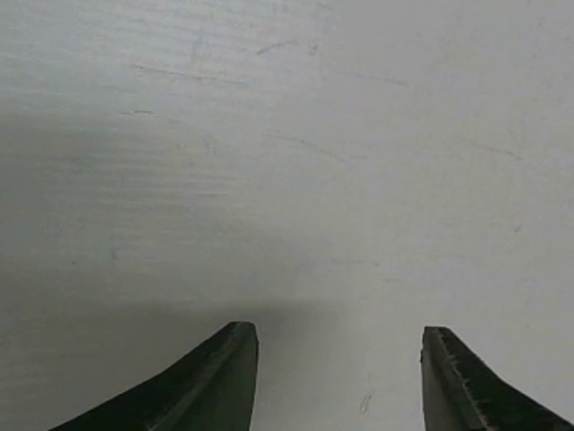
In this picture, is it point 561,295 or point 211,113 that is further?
point 561,295

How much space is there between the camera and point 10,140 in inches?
6.17

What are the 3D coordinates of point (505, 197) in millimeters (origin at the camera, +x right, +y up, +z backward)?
(72, 6, -211)

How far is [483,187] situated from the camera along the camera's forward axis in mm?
207

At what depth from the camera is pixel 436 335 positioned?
0.132 m

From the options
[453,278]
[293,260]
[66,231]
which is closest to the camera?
[66,231]

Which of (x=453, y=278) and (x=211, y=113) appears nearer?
(x=211, y=113)

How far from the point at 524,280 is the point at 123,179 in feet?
0.455

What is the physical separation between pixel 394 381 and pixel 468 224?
57 mm

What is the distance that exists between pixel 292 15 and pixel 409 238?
74mm

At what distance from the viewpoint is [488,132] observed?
7.95 inches

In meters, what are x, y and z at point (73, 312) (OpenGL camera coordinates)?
(-0.053, -0.025, -0.172)

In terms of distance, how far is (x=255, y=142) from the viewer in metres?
0.177

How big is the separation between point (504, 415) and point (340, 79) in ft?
0.374

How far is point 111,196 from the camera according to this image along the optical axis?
0.550 ft

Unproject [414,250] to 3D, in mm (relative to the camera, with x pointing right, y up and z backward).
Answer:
(40, -11, -204)

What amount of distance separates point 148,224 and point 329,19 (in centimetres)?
7.0

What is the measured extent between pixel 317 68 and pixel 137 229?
0.063 meters

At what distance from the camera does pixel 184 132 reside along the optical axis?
0.169 metres

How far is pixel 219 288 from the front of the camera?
0.184 m

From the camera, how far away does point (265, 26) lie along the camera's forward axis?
6.68 inches

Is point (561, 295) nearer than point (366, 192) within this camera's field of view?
No

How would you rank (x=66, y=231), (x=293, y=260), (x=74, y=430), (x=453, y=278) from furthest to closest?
1. (x=453, y=278)
2. (x=293, y=260)
3. (x=66, y=231)
4. (x=74, y=430)
